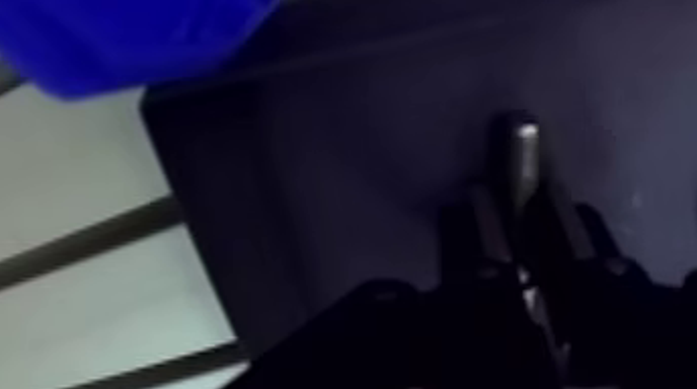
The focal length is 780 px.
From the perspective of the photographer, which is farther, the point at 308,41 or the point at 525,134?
the point at 525,134

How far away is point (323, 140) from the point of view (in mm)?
173

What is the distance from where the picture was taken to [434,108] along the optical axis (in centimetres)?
16.9

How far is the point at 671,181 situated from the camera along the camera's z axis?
17.9 cm

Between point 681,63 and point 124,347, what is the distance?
16.8cm

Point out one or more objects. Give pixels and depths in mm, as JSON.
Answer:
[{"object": "bolt", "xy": [515, 152], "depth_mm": 164}]

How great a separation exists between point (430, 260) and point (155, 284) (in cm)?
7.4

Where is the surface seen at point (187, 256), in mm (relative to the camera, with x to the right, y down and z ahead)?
(-42, 16, 199)

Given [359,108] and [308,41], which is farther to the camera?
[359,108]

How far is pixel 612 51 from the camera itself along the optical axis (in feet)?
0.526

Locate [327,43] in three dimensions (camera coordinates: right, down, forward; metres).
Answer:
(-0.004, -0.027, 0.136)

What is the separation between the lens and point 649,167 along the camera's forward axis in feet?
0.578

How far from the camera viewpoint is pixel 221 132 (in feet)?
0.513

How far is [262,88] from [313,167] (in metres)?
0.022

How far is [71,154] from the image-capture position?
0.182 metres

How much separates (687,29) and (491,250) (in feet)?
0.219

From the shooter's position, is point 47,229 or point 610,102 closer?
point 610,102

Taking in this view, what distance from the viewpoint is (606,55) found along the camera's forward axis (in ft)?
0.529
